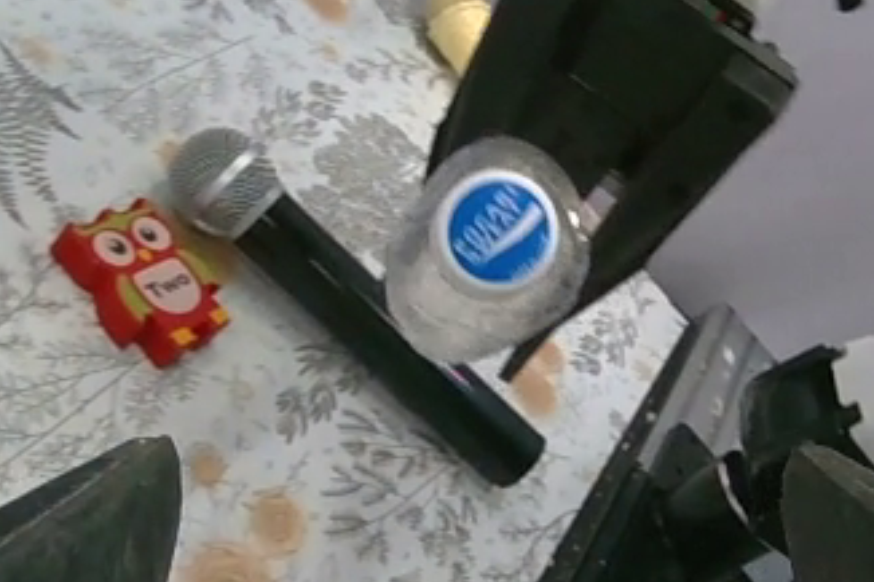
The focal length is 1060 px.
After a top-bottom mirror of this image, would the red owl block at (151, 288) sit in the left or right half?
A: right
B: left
B: left
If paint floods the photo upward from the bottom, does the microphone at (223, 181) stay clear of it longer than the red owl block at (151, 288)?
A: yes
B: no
A: yes
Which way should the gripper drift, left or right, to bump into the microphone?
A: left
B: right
A: left
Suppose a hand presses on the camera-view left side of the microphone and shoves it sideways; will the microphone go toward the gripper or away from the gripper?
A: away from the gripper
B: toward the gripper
B: toward the gripper
